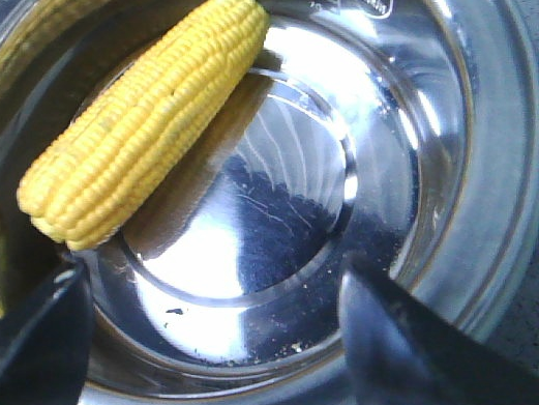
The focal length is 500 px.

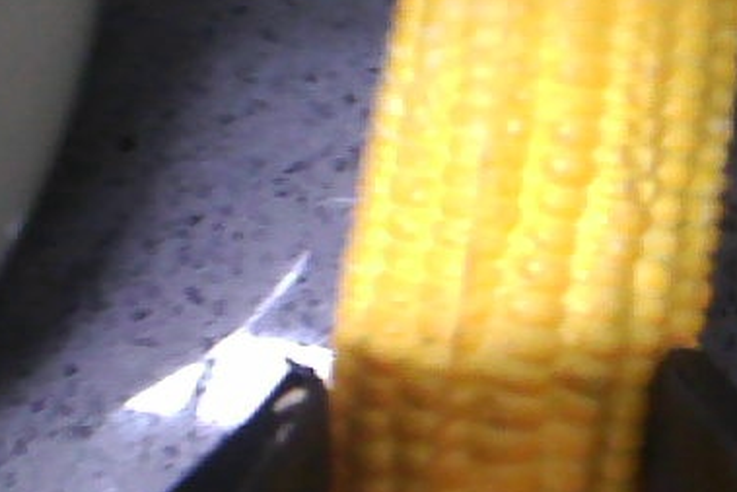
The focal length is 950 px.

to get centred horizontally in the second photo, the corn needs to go left.
